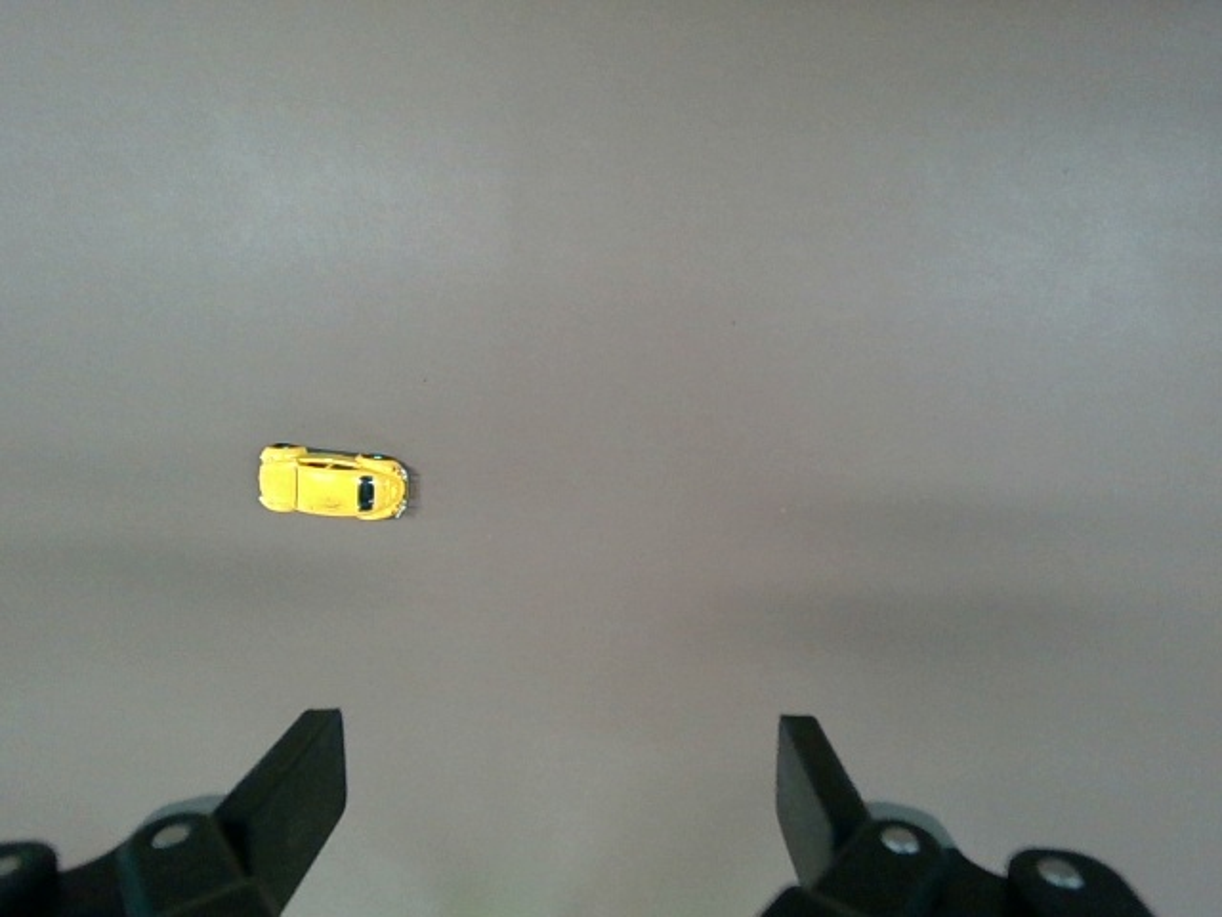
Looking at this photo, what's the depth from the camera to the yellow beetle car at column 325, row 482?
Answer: Roughly 51.4 cm from the viewpoint.
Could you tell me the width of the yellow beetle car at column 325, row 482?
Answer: Roughly 4.6 cm.
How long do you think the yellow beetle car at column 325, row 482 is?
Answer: It measures roughly 10.7 cm.
